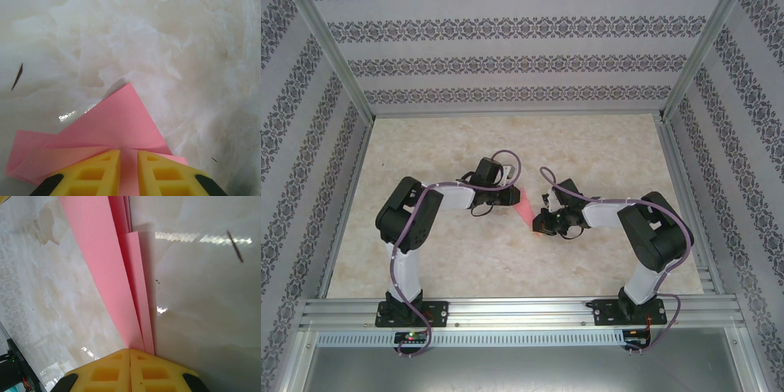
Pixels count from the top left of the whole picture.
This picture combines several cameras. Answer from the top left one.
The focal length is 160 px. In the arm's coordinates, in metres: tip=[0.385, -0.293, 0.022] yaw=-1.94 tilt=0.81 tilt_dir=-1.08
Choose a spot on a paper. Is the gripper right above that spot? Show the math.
Paper: at (118, 122)
Where the gripper would land: (124, 156)
Offset right in the image ≈ -0.005 m
Offset up in the image ≈ 0.021 m
Image right, in the arm's axes = (cos(yaw), sin(yaw)) = (cos(-1.94), sin(-1.94)) = (-0.361, -0.933)
Image up, in the arm's axes = (-sin(yaw), cos(yaw)) = (0.933, -0.361)
Move = offset right · image right + offset up · image up = -0.005 · (-0.361, -0.933) + 0.021 · (0.933, -0.361) = (0.021, -0.003) m
Target = tip + move = (0.385, -0.293) + (0.021, -0.003) = (0.406, -0.296) m
Distance to move = √(0.021² + (-0.003)²) = 0.021 m
Lined up (within 0.02 m)? 0.021 ≥ 0.02, so no
